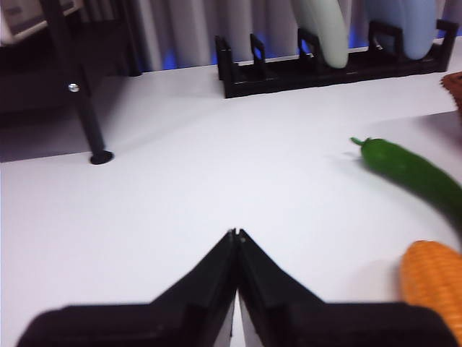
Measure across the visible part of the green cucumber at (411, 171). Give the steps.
Physical span ≈ 3.4 cm
Edge pixels: (403, 186), (421, 156)
Span in the image = sqrt((421 - 403)^2 + (186 - 156)^2) = 35 px
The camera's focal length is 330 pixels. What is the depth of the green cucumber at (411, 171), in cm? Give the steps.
Depth = focal length * physical span / span in the image = 330 * 3.4 / 35 = 32.1 cm
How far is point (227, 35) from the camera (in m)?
0.739
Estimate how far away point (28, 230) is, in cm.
30.2
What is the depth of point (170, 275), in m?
0.250
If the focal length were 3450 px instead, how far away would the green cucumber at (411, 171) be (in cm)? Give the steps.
Depth = focal length * physical span / span in the image = 3450 * 3.4 / 35 = 335.1 cm
